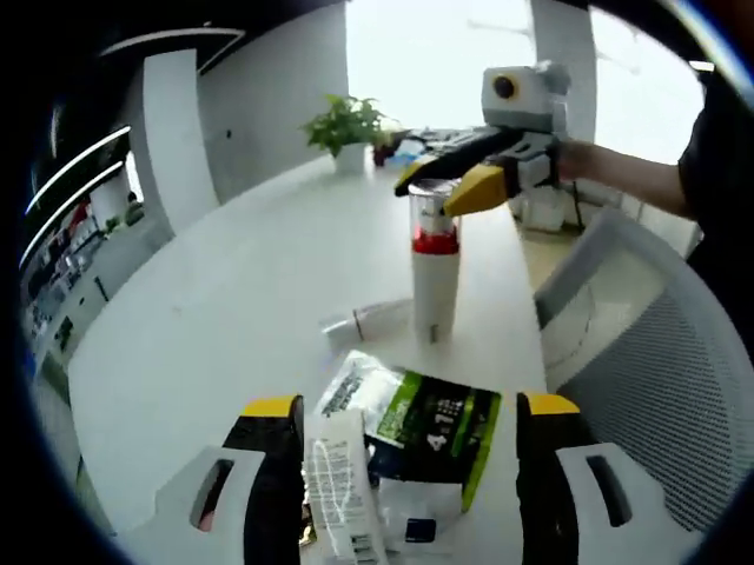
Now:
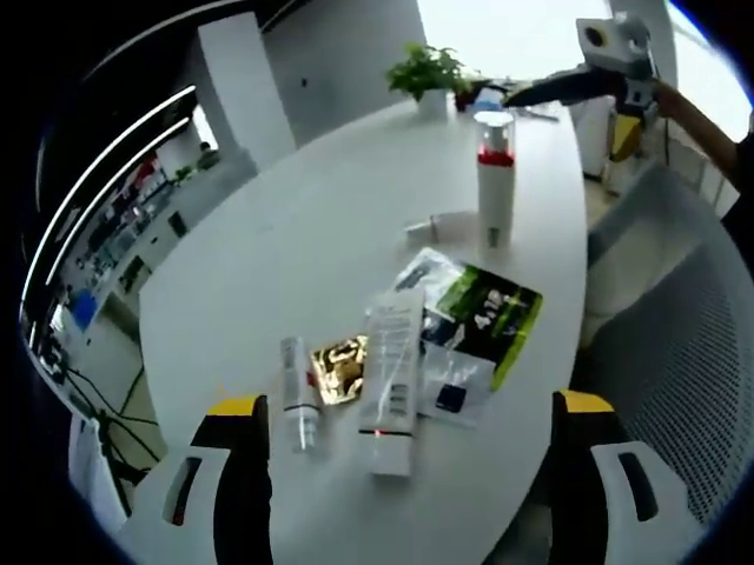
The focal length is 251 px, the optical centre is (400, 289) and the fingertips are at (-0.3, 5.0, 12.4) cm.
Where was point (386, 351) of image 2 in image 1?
[330, 498]
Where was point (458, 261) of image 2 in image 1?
[395, 367]
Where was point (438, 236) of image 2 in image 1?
[364, 332]
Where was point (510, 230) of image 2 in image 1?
[453, 322]
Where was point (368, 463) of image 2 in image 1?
out of view
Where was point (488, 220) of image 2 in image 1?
[427, 316]
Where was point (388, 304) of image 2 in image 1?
[318, 435]
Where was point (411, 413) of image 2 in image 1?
[382, 559]
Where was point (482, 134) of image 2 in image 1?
[417, 213]
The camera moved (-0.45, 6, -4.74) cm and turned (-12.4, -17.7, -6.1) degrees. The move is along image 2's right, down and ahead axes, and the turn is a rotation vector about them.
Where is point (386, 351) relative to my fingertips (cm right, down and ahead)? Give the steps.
Match in image 1: (330, 498)
Lens distortion: too large to triangulate
Depth by eye ≈ 21.3 cm
Right of the camera ≈ -1.3 cm
Down from the camera ≈ 5.4 cm
From the fingertips = (right, down, depth) - fingertips = (-1.3, 5.4, 21.3) - (-0.3, 5.0, 12.4) = (-1.0, 0.4, 8.9) cm
Between the fingers? no
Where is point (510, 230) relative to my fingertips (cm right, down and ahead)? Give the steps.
Match in image 1: (453, 322)
Lens distortion: too large to triangulate
Depth by eye ≈ 26.3 cm
Right of the camera ≈ 12.6 cm
Down from the camera ≈ -6.9 cm
From the fingertips = (right, down, depth) - fingertips = (12.6, -6.9, 26.3) - (-0.3, 5.0, 12.4) = (12.9, -11.9, 13.9) cm
Between the fingers? no
